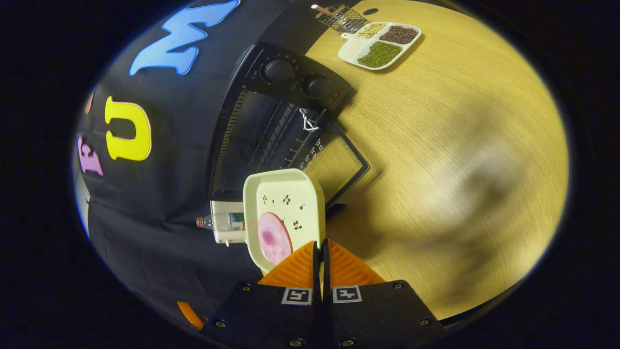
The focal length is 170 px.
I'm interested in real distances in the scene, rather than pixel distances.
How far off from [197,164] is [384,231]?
731 mm

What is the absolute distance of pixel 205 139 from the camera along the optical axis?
0.51 metres

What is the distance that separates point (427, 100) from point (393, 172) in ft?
0.40

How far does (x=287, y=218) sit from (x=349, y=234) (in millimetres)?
116

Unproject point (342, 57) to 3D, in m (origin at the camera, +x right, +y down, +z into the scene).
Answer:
(0.063, -0.269, 0.252)

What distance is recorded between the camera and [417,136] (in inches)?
6.72

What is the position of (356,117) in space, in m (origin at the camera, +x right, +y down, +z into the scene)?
(0.076, -0.105, 0.249)

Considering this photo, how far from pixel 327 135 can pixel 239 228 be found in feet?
1.25

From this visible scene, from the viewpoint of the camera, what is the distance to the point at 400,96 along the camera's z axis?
0.18 metres

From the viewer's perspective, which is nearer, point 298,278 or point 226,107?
point 298,278

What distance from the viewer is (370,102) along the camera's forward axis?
0.23 meters

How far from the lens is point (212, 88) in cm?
35.4

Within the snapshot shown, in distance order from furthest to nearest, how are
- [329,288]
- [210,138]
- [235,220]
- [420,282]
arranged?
[235,220], [210,138], [420,282], [329,288]

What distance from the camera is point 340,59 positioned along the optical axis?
0.28 meters

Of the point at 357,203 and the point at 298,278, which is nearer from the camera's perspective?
the point at 298,278

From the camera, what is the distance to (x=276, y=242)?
19.5 centimetres

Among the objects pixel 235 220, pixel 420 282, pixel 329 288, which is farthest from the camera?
pixel 235 220

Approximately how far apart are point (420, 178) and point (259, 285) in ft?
0.64

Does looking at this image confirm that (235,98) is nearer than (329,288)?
No

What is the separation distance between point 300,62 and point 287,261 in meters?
0.25

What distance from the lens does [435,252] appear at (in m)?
0.13

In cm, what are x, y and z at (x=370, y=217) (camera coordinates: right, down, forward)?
(8.5, 6.9, 21.7)

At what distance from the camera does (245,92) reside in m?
0.18
